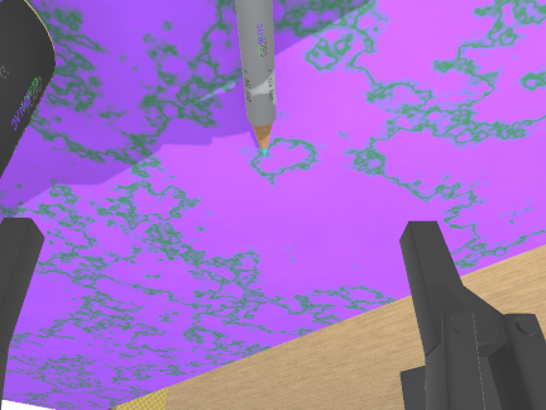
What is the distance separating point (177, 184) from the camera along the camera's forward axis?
27.7 centimetres

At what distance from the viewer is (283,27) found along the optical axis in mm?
188

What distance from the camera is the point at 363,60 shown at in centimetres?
20.0

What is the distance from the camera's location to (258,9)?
0.166 metres

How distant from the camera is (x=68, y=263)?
367 mm

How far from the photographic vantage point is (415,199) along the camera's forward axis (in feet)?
0.925

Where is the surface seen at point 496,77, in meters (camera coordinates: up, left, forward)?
(0.057, -0.100, 0.207)

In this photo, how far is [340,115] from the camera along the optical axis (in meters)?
0.228

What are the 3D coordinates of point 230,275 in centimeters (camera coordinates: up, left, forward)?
(-5.7, 3.5, 37.3)

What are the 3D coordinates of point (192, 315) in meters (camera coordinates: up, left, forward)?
(-0.107, 0.078, 0.445)

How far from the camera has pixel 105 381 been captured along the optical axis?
2.153 feet

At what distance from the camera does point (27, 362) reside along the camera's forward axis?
598 millimetres
